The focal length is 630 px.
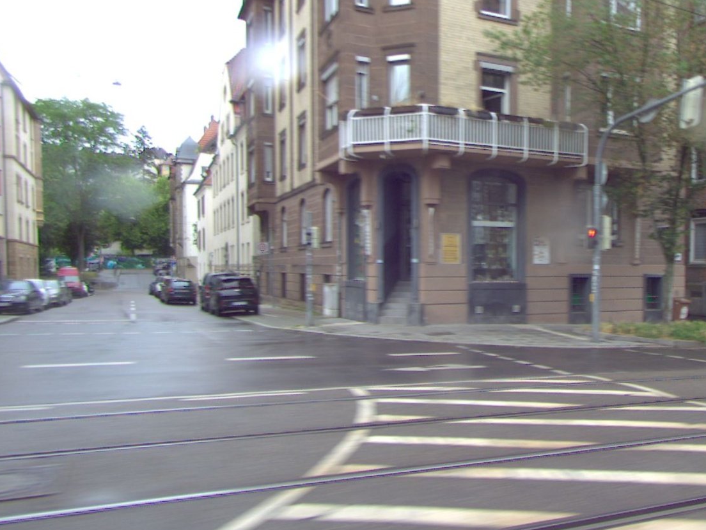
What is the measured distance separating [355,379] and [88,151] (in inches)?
3050

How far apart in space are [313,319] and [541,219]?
7833 millimetres

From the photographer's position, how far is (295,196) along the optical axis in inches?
1111

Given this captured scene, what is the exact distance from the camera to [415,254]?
18.5 metres

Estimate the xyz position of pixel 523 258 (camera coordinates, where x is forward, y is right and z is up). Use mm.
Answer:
(19636, 5456, 215)

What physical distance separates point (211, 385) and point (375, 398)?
2442mm

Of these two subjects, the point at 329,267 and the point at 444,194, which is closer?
the point at 444,194

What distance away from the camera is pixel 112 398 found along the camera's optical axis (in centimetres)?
778

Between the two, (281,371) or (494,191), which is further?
(494,191)

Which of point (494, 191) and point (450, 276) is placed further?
point (494, 191)

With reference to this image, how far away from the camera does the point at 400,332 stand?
52.5 feet

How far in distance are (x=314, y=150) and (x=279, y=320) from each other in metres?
5.90

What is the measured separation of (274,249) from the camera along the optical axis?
32.8m

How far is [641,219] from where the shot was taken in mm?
21155

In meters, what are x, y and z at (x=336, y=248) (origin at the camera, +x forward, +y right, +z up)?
(22.25, -0.51, 0.54)

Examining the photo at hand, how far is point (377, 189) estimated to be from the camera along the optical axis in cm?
1901

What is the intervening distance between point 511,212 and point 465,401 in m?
13.3

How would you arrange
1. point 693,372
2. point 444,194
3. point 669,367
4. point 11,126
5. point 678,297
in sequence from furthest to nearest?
point 11,126 → point 678,297 → point 444,194 → point 669,367 → point 693,372

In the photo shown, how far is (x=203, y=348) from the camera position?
1277cm

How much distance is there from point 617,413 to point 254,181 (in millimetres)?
27801

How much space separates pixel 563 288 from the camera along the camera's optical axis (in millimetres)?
20111

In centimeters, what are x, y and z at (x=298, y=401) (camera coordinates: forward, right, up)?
(744, -61, -153)

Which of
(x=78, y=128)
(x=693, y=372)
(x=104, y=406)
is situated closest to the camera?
(x=104, y=406)
